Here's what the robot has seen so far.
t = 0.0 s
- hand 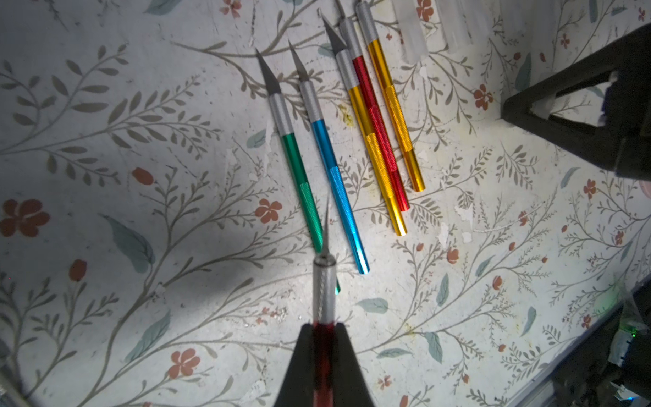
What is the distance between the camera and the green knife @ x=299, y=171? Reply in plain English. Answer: I'd say 5.2 inches.
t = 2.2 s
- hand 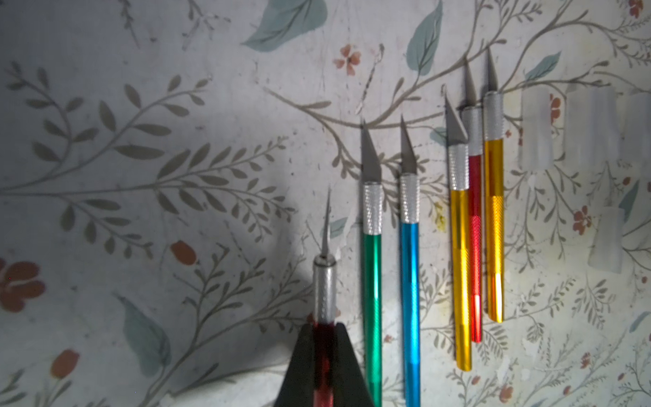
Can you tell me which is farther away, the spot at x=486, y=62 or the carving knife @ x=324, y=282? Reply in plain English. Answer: I'd go with the spot at x=486, y=62.
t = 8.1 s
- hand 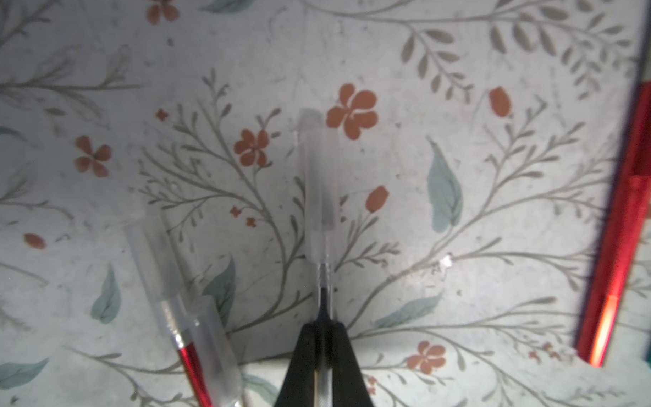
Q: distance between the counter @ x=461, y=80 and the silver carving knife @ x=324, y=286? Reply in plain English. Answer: They're about 3.2 inches apart.
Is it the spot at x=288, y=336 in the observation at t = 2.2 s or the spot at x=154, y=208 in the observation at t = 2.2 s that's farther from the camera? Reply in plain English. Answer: Looks like the spot at x=288, y=336 in the observation at t = 2.2 s.
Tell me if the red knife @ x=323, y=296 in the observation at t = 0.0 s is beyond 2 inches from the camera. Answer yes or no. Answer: Yes.
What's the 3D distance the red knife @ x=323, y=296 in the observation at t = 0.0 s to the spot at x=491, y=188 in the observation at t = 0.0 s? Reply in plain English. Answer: It's about 7.1 inches.
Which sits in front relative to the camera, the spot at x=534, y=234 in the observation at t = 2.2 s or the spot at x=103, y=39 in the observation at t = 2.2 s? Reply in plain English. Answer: Looks like the spot at x=103, y=39 in the observation at t = 2.2 s.
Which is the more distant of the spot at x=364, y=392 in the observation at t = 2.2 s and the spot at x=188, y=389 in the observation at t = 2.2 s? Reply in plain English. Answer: I think the spot at x=188, y=389 in the observation at t = 2.2 s.
